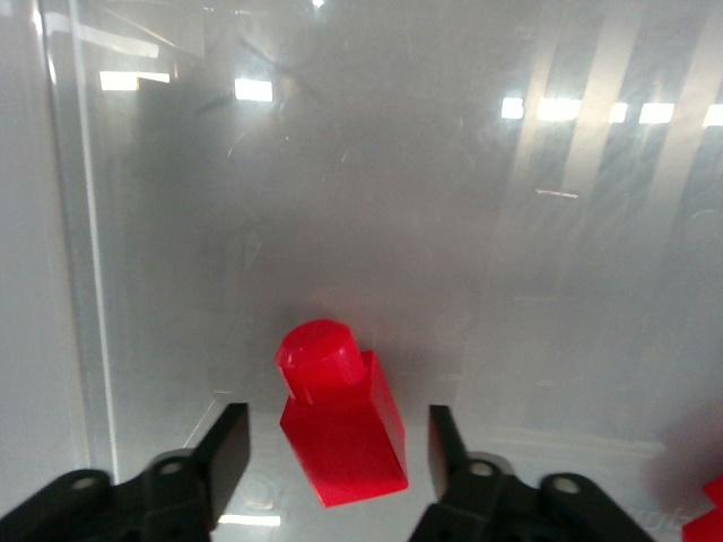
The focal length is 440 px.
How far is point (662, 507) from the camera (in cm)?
18.0
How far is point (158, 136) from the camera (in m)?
0.143
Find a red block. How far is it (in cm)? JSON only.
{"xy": [339, 435], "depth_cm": 13.5}
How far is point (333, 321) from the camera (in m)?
0.149
